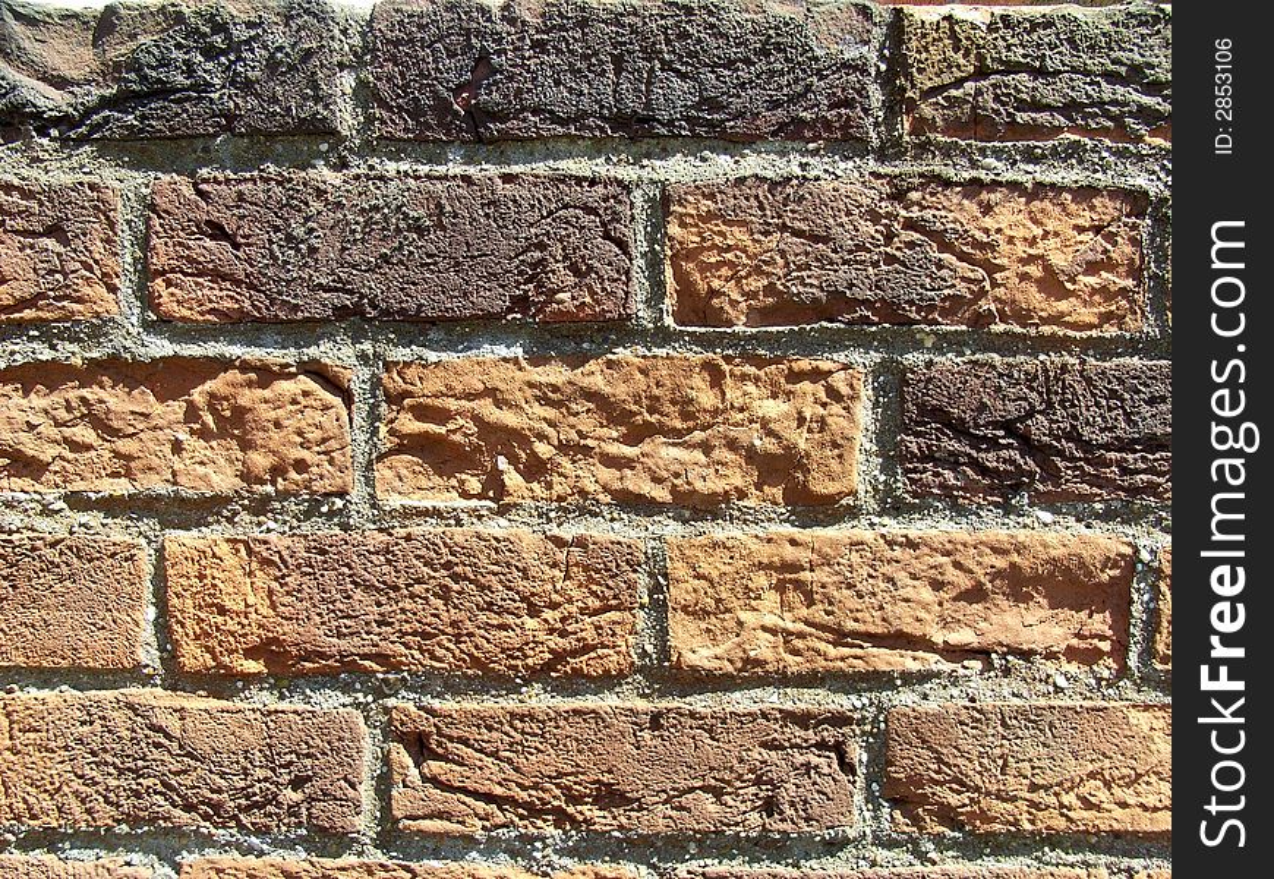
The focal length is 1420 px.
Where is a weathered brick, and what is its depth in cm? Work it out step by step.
Pixel: (391, 246)
Edges: (150, 246), (628, 246)
Apparent span = 628 - 150 = 478 px
Actual span: about 20.4 cm
Depth = focal length * actual span / apparent span = 1420 * 20.4 / 478 = 60.6 cm
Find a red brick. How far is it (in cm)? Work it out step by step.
Pixel: (623, 431)
Edges: (385, 431), (860, 427)
Apparent span = sqrt((860 - 385)^2 + (431 - 427)^2) = 475 px
Actual span: about 20.3 cm
Depth = focal length * actual span / apparent span = 1420 * 20.3 / 475 = 60.7 cm
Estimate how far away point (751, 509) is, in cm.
61.0
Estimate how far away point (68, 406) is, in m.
0.609
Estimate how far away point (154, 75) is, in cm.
60.4
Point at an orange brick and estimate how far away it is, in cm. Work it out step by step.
Pixel: (892, 598)
Edges: (668, 602), (1129, 594)
Apparent span = sqrt((1129 - 668)^2 + (602 - 594)^2) = 461 px
Actual span: about 19.9 cm
Depth = focal length * actual span / apparent span = 1420 * 19.9 / 461 = 61.3 cm
